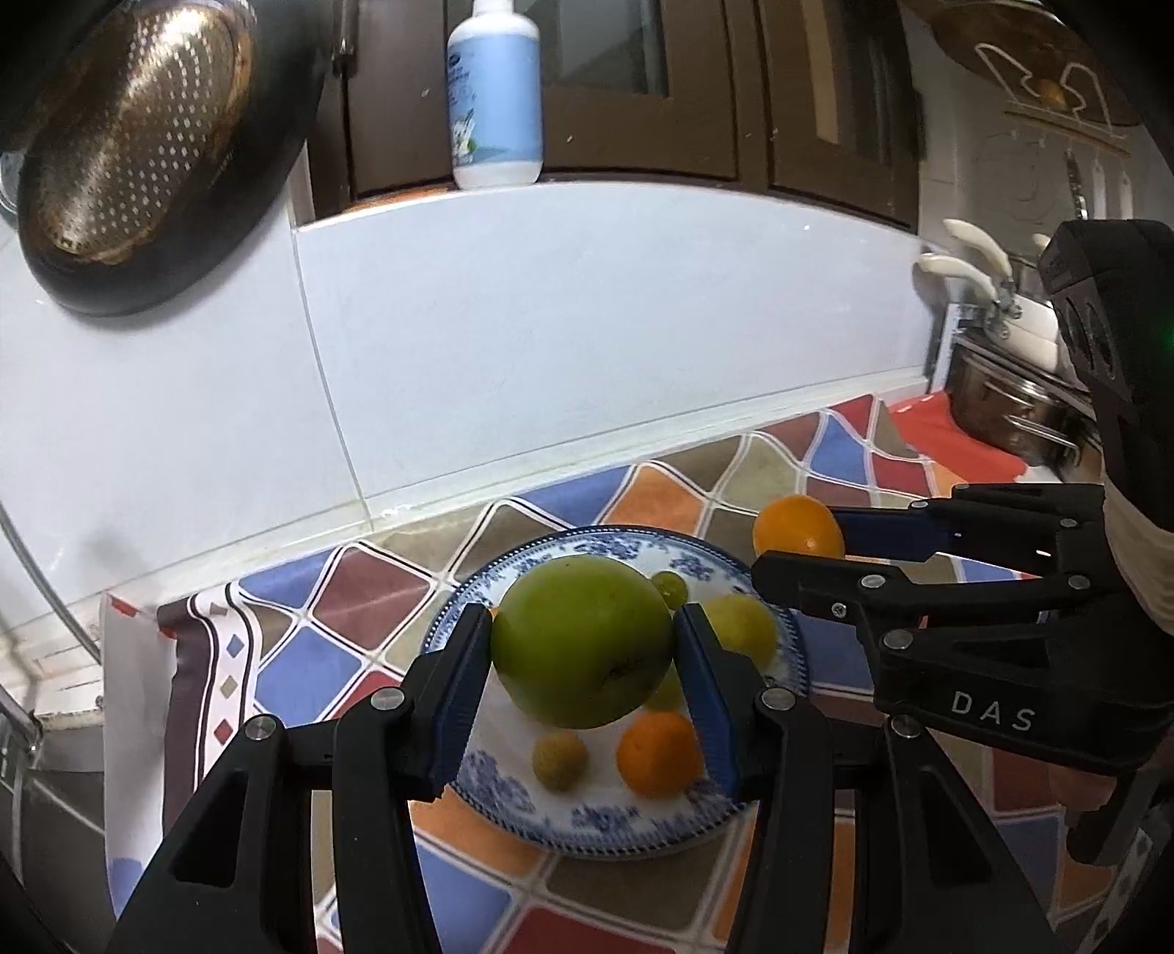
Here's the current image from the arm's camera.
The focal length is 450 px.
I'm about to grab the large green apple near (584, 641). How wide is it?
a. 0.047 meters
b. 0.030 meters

a

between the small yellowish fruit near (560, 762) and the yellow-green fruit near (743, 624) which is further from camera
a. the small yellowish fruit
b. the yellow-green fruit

b

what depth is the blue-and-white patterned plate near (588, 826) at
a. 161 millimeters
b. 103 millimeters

a

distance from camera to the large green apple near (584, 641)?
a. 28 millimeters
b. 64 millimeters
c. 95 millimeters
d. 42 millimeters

c

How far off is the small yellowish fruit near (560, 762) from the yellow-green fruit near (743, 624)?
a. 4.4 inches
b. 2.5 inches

a

